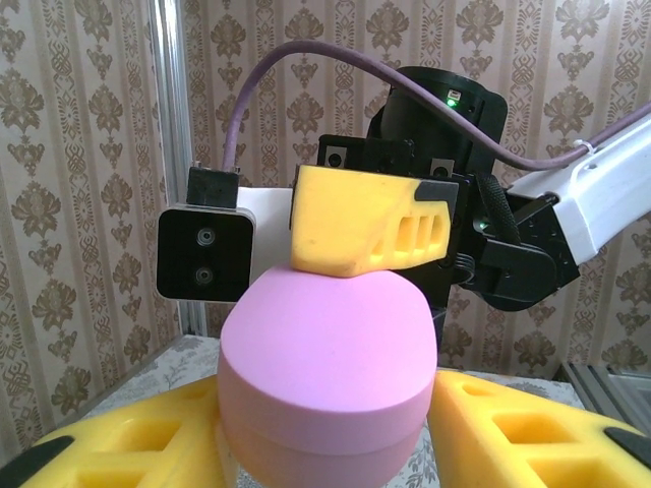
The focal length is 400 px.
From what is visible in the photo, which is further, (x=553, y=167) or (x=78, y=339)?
(x=78, y=339)

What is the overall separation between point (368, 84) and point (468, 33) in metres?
0.17

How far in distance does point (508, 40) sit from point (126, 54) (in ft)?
2.00

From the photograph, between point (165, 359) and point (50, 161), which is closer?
point (50, 161)

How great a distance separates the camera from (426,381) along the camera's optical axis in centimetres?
6.4

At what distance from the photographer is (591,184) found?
248mm

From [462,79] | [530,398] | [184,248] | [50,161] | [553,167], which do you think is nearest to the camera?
[530,398]

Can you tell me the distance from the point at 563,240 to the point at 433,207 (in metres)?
0.17

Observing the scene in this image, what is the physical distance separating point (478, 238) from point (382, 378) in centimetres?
18.7

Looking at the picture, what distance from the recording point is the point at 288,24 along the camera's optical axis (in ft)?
2.21

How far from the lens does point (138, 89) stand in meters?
0.68

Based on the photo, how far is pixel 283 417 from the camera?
0.06 m

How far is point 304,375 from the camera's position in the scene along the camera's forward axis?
6.1 centimetres

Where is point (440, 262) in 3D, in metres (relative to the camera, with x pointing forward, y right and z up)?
(0.159, 0.045, -0.007)

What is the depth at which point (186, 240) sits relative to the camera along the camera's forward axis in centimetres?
17.1

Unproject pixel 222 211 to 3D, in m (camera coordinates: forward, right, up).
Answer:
(0.172, -0.046, 0.014)

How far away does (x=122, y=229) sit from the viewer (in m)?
0.67
